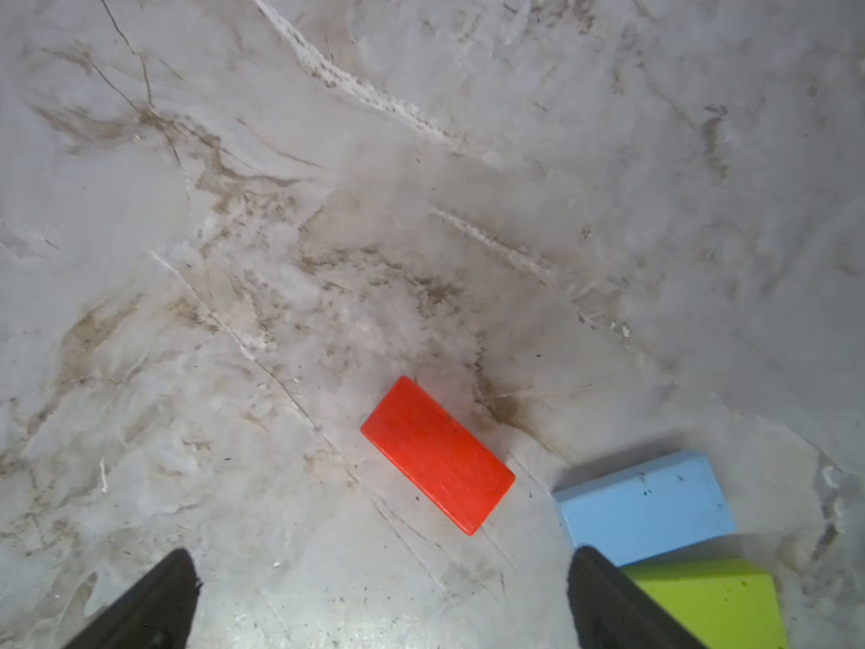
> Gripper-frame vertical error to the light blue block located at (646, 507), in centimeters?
Down by 3.8 centimeters
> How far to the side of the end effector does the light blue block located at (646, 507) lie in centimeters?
Right by 10.8 centimeters
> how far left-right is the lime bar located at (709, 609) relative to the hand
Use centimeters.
Right by 12.8 centimeters
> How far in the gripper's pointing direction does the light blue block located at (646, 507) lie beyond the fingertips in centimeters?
Approximately 5.1 centimeters
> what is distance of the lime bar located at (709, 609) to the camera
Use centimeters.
Approximately 15.2 centimeters
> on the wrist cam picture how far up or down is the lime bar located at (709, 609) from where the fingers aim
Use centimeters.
Down by 6.7 centimeters
